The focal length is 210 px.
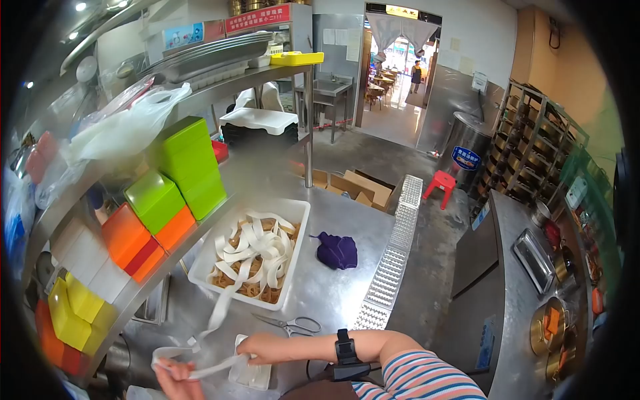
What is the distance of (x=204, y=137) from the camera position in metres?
0.391

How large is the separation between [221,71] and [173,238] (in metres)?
0.409

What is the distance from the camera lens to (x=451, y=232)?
183.2 centimetres

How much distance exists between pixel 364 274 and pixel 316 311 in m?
0.219

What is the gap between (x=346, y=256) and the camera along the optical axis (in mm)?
705

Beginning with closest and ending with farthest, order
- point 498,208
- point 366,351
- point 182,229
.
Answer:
point 366,351 → point 182,229 → point 498,208

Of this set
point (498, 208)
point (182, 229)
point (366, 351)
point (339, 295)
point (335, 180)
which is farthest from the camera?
point (335, 180)

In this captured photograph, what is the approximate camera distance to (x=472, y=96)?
1916mm

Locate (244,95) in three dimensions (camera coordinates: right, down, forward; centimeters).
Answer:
(-29.9, -43.2, 73.3)

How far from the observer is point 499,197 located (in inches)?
38.35

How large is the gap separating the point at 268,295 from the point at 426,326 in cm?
129.4

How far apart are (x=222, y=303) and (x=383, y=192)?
4.924 feet

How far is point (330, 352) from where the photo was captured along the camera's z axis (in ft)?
0.996

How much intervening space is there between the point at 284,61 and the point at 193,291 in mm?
833

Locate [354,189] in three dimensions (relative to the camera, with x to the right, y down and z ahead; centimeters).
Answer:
(30.5, -8.5, 165.3)

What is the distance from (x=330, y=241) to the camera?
0.740 m

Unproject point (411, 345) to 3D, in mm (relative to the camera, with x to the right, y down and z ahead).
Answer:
(175, 268, 278)

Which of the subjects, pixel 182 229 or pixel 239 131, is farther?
pixel 239 131

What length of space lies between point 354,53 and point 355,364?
3109mm

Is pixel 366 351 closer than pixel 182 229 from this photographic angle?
Yes

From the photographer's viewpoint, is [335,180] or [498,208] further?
[335,180]

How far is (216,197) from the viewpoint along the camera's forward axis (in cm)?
48.8

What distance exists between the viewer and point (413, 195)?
2.126 m
